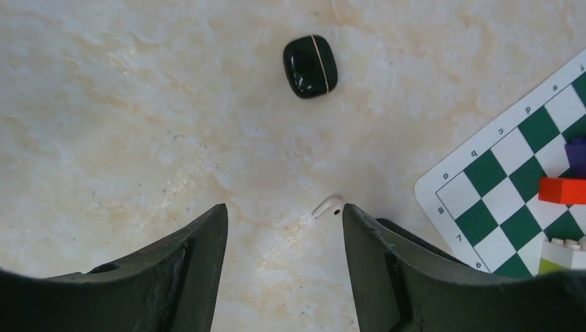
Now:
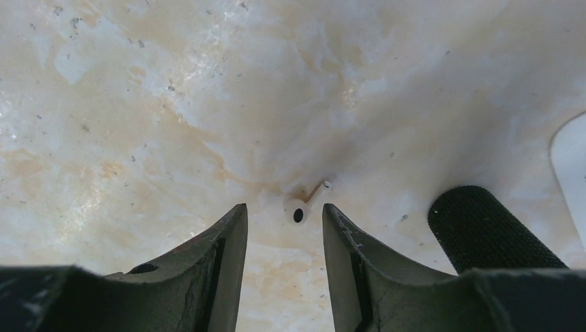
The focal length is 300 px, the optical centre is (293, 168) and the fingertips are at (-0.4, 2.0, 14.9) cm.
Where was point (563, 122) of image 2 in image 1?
[416, 180]
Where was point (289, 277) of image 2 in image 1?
[279, 296]
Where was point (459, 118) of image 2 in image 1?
[364, 179]
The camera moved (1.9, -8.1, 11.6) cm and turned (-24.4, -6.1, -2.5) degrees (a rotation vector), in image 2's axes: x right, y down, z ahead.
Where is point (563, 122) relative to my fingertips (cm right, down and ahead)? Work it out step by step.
Match in image 1: (416, 180)
Lens distortion: small
With the camera's turn undone = (416, 180) rotated by (24.4, 6.1, 2.5) degrees = (469, 50)
Shift in x = 469 - 563 = -94 px
Pixels from centre = 469 - 293 = 176 px
Depth = (focal length * move right - pixels from centre * move ahead) / shift = (300 * 1.9 - 176 * 11.6) / (-94) = (570 - 2041.6) / (-94) = -1471.6 / (-94) = 15.7 cm
Right of the camera ≈ 14.4 cm
Down from the camera ≈ -2.4 cm
Offset = (right, down, depth) - fingertips = (14.4, -2.4, 15.7) - (-0.4, 2.0, 14.9) = (14.8, -4.4, 0.8) cm
If I closed now, would that point be between the fingertips? no
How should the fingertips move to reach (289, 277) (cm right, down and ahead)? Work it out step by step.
Match in image 1: (279, 296)
Lens distortion: small
With the camera's turn undone = (279, 296) rotated by (24.4, 6.1, 2.5) degrees = (309, 161)
Shift in y = 161 - 277 = -116 px
Pixels from centre = 161 - 168 = -7 px
Depth = (focal length * move down - pixels from centre * move ahead) / shift = (300 * (-8.1) - (-7) * 11.6) / (-116) = (-2430 - (-81.2)) / (-116) = -2348.8 / (-116) = 20.2 cm
Right of the camera = (x - centre x) * depth / focal length = (289 - 293) * 20.2 / 300 = -0.3 cm
Down from the camera = (y - centre y) * depth / focal length = (277 - 168) * 20.2 / 300 = 7.3 cm
Offset = (right, down, depth) - fingertips = (-0.3, 7.3, 20.2) - (-0.4, 2.0, 14.9) = (0.1, 5.3, 5.3) cm
If I closed now, would that point be between the fingertips? no
